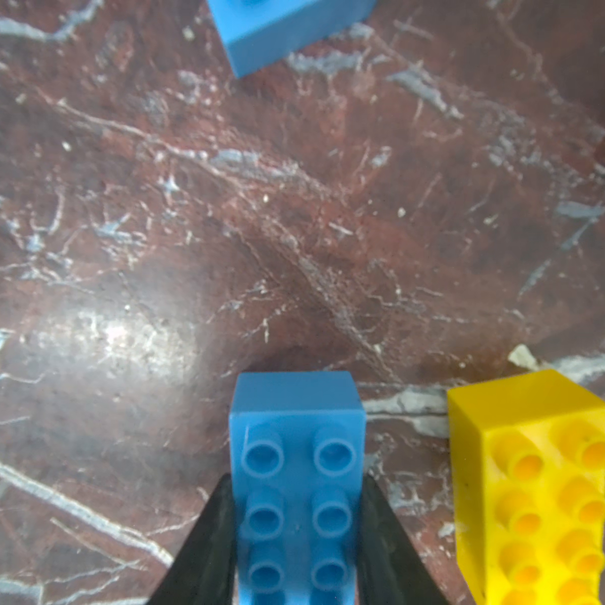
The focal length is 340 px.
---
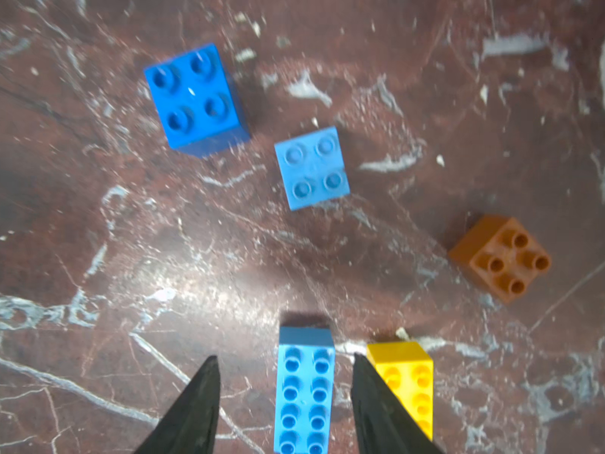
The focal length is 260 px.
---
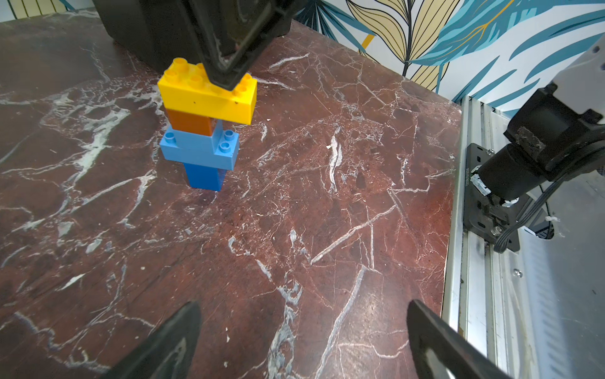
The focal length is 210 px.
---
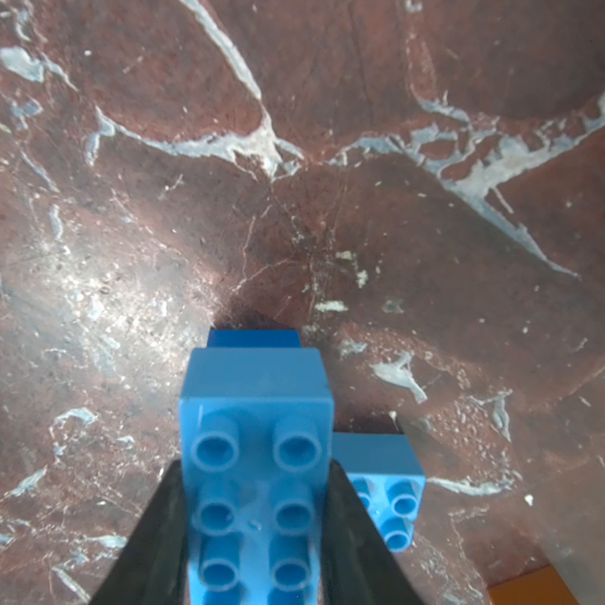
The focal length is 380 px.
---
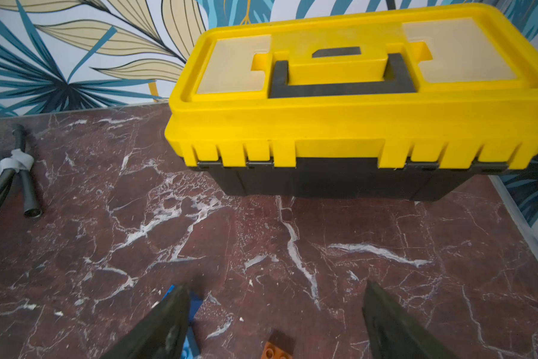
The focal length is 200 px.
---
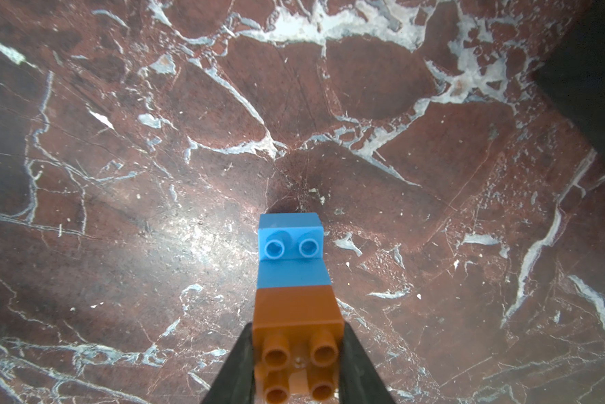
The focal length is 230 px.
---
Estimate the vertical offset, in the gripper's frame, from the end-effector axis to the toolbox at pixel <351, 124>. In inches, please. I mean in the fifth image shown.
1.8 up
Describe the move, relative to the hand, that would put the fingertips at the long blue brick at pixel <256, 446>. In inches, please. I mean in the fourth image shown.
0.0 to the right; 0.8 up; 0.3 back
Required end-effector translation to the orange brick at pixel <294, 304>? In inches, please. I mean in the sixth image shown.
0.0 to the left; 0.7 up; 0.1 back
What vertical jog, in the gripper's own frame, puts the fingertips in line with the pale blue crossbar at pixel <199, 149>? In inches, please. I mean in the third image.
1.2 up
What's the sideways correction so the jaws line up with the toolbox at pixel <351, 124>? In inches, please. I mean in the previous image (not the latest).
2.5 to the right
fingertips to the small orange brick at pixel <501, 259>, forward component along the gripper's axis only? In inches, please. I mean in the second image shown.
1.9
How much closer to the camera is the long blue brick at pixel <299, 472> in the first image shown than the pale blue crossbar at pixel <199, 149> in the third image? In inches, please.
4.4
